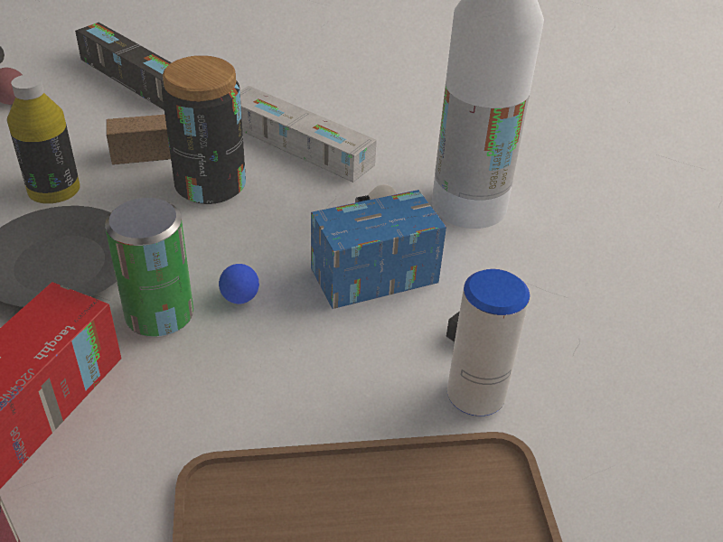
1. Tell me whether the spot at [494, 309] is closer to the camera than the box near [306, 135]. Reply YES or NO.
YES
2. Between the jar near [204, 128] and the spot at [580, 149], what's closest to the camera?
the jar near [204, 128]
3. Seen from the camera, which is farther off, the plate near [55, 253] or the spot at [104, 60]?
the spot at [104, 60]
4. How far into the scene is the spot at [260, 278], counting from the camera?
86.0 cm
